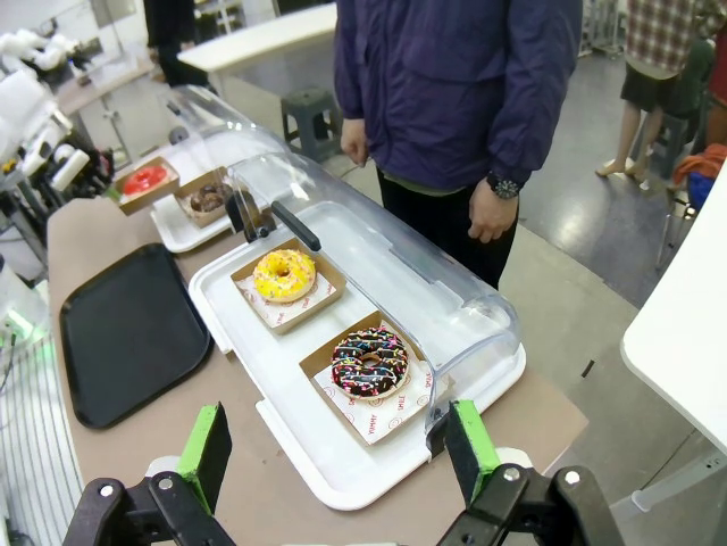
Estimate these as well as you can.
[request] Distance of the yellow donut at (285, 274) from the lens?
[reply] Approximately 62.8 centimeters
[request] Estimate the true distance between the yellow donut at (285, 274) and point (587, 461).
[reply] Approximately 115.4 centimeters
[request] If you measured from the camera, how much farther would point (126, 58) be than point (578, 247)?
[reply] Approximately 59.2 centimeters
[request] How far does the camera sit from point (587, 461)?
[reply] Approximately 112.2 centimeters
